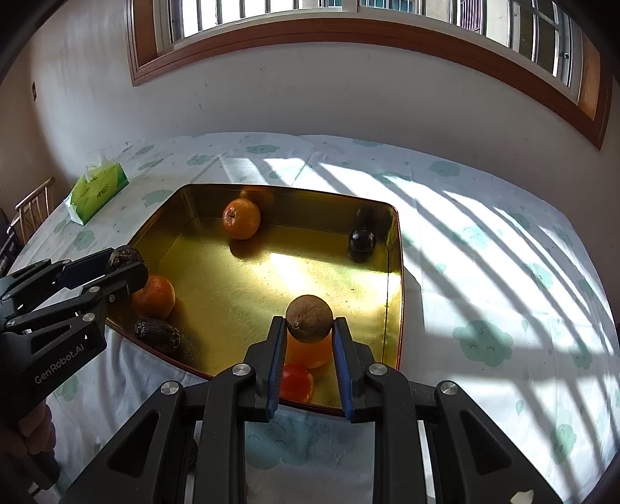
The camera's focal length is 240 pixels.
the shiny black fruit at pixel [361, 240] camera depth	22.0 cm.
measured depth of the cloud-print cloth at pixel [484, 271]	21.3 cm.
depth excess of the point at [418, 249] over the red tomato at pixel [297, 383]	10.7 cm.
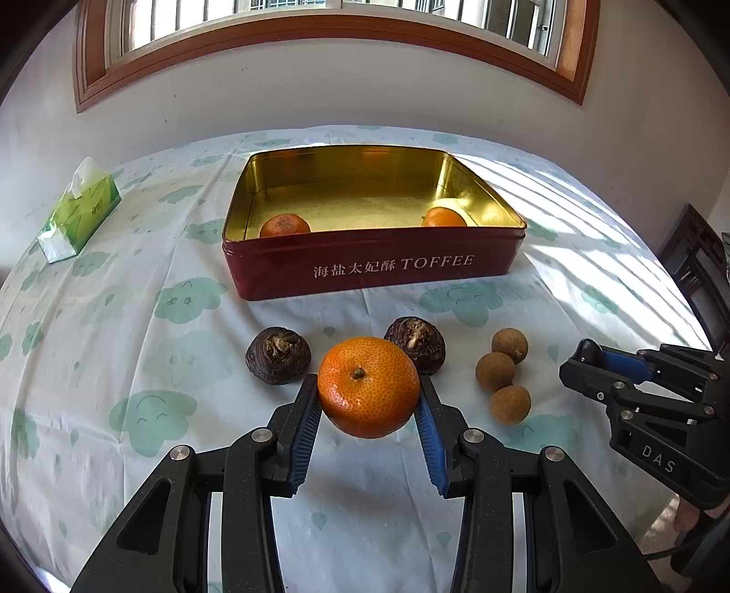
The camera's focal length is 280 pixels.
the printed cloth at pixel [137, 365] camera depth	14.3 cm.
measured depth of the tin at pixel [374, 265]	19.0 cm.
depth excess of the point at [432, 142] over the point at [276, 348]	33.0 cm.
